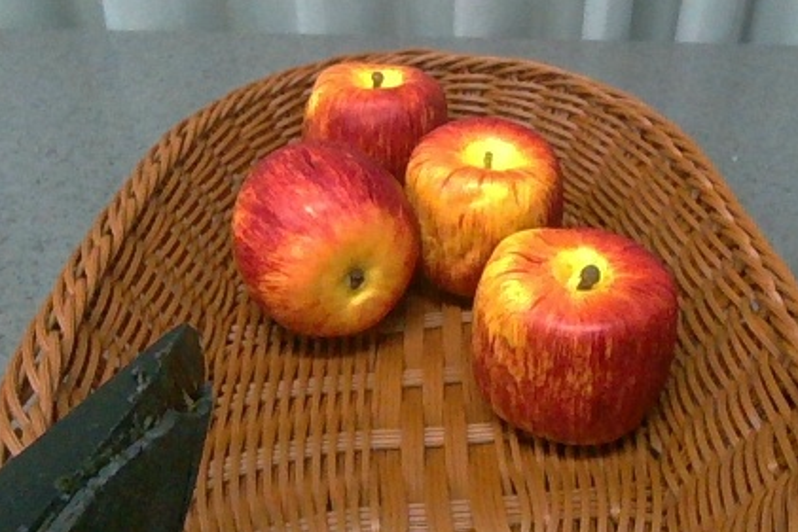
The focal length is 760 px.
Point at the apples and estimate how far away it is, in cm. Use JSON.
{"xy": [573, 336], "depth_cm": 22.9}
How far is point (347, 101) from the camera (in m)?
0.34
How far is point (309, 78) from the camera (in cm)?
39.2
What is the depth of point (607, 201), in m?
0.36
